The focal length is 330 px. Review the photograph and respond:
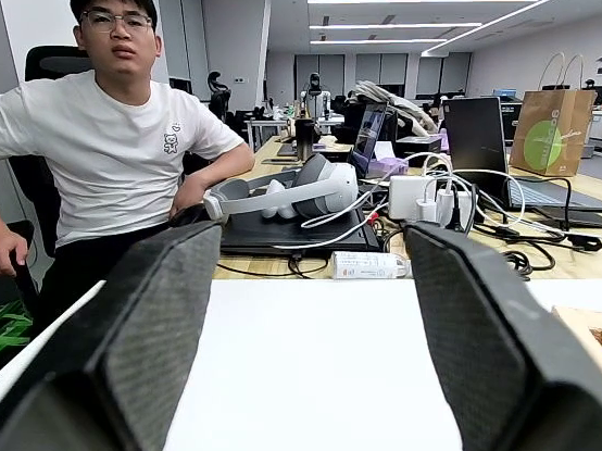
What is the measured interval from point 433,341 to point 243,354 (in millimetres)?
268

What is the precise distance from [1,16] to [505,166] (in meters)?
1.56

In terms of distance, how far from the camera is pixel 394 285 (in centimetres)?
42.3

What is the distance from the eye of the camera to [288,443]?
9.21 inches

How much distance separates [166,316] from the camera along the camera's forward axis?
0.07 meters

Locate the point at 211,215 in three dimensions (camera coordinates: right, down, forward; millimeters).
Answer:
(-168, -19, 625)

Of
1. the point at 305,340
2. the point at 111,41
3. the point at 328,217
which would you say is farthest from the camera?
the point at 111,41

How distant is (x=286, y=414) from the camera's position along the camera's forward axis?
0.26 meters

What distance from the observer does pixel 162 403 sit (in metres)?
0.07

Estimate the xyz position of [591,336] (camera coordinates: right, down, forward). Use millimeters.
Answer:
(263, 100, 289)

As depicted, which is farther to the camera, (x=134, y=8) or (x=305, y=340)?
(x=134, y=8)

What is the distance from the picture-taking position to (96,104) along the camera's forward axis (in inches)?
35.28

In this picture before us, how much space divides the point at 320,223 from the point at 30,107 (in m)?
0.80

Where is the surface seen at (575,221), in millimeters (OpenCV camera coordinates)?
(552, -9, 642)

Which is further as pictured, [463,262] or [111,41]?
[111,41]

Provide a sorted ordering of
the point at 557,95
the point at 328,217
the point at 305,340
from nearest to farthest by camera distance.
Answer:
the point at 305,340 < the point at 328,217 < the point at 557,95

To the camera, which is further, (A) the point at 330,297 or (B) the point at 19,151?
(B) the point at 19,151

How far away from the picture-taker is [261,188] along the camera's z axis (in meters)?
0.76

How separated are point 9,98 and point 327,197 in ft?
2.76

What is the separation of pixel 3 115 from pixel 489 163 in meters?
1.18

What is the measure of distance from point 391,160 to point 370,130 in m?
0.13

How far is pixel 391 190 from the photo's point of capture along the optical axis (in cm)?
59.8

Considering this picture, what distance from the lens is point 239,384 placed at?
284 millimetres
